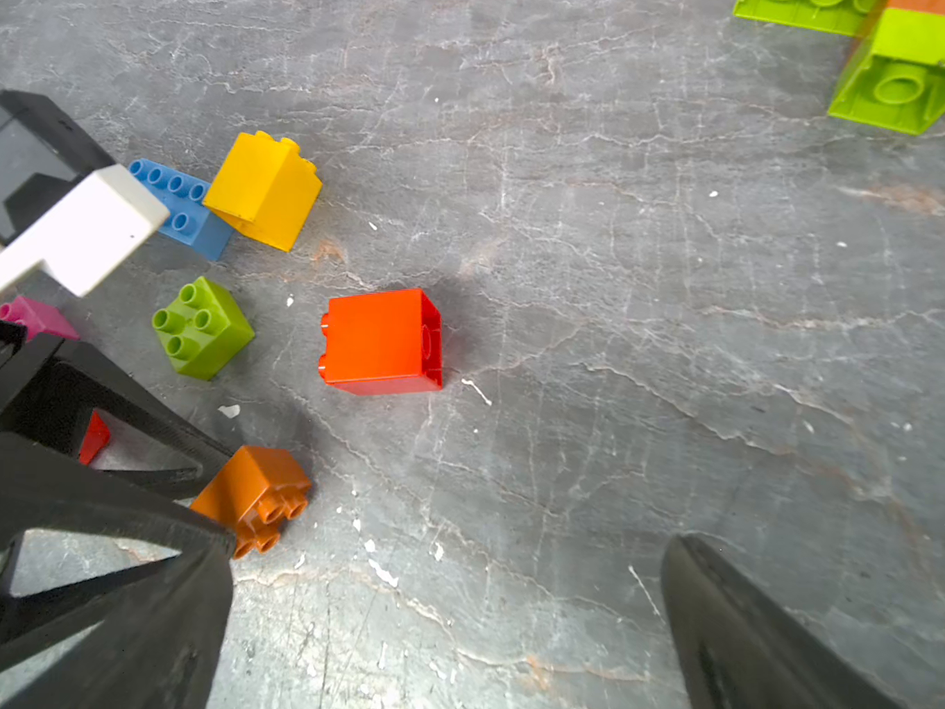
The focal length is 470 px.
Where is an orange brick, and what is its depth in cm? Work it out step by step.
Pixel: (257, 491)
Edges: (222, 469), (282, 524)
Size in pixels = √((282 - 222)² + (524 - 469)²) = 81 px
Physical size ≈ 2.9 cm
Distance = focal length × physical size / size in pixels = 470 × 2.9 / 81 = 16.8 cm
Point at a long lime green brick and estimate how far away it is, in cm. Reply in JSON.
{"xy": [923, 54], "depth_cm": 15.9}
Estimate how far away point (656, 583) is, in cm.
15.7
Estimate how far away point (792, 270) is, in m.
0.176
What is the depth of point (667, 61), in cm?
21.7
